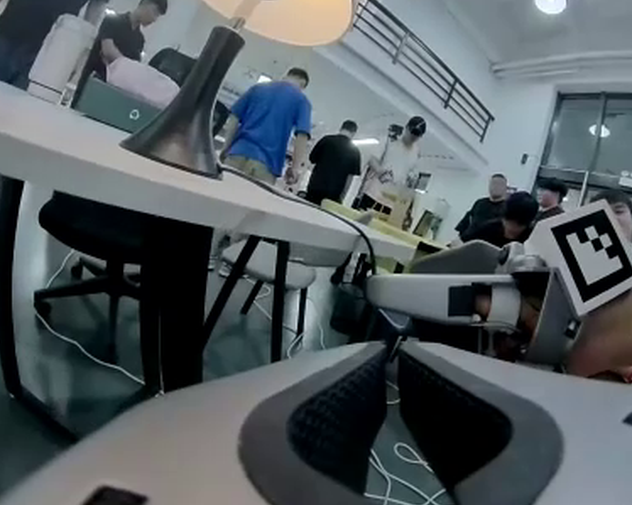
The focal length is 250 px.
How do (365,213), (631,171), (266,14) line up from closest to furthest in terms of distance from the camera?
1. (266,14)
2. (365,213)
3. (631,171)

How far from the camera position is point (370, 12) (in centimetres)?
269.3

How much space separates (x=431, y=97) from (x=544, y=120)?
2197 mm

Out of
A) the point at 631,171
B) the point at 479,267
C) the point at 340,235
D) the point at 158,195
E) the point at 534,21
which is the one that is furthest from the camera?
the point at 534,21

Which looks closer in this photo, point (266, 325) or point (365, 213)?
point (365, 213)

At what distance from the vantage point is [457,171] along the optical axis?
4.53 meters

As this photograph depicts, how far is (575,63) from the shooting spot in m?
2.15

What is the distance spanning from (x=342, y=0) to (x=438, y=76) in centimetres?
456.2

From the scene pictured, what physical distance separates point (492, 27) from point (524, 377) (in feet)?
19.65

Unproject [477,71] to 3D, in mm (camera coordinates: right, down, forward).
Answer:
(2924, -3538, 3515)

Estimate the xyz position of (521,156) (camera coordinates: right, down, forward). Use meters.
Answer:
(3.522, -1.679, 3.302)

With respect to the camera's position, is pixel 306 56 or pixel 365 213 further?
pixel 306 56

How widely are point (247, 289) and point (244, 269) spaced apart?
0.86 m

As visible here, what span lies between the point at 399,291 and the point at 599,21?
18.407 ft

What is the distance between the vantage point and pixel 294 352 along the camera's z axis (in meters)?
1.26

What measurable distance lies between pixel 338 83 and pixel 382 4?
1470 mm

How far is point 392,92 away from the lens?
3.08 metres

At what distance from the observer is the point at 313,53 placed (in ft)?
8.88

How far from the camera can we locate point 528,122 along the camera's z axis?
318.9cm

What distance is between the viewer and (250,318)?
1434 mm

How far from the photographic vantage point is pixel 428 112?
3.32 meters

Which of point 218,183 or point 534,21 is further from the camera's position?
point 534,21

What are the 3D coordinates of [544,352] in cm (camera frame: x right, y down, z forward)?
(12.8, 6.5, 10.8)
